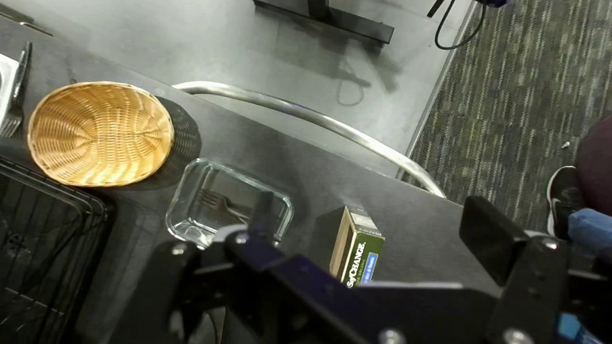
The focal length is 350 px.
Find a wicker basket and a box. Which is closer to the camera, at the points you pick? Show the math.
Wicker basket: at (100, 134), depth ~ 59.1 cm
Box: at (355, 248), depth ~ 39.7 cm
Compare the depths: 39.7 < 59.1
Closer to the camera: box
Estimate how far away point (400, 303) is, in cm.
8.9
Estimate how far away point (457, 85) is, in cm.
144.1
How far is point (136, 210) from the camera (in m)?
0.601
